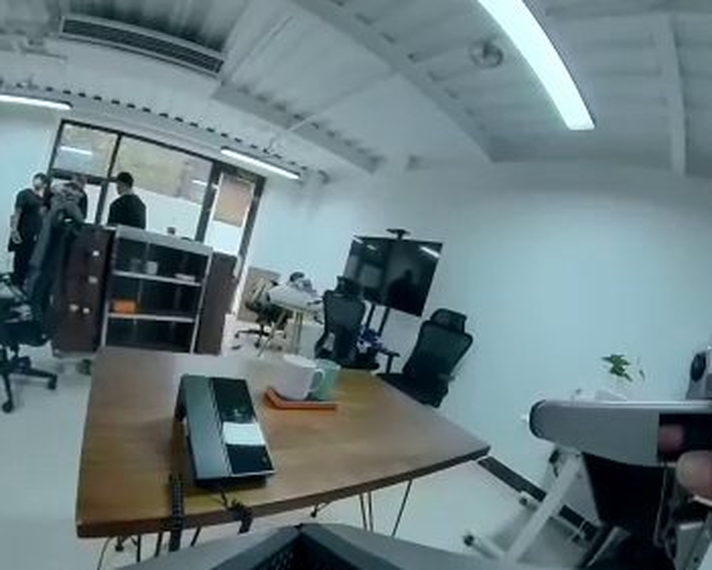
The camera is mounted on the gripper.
(1) Check which of the telephone at 228,429 and the spot at pixel 510,370 is farther from the camera.
Solution: spot at pixel 510,370
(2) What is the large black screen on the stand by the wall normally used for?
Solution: It is normally used for displaying video, presentations or other images.
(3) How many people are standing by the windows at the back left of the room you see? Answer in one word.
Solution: Three
(4) Please report the distance between the lens and the spot at pixel 526,358. (in meters) Just the number.
Solution: 2.12
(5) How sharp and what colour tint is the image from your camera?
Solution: The image is somewhat soft and blurry, with a cool bluish-green tint.
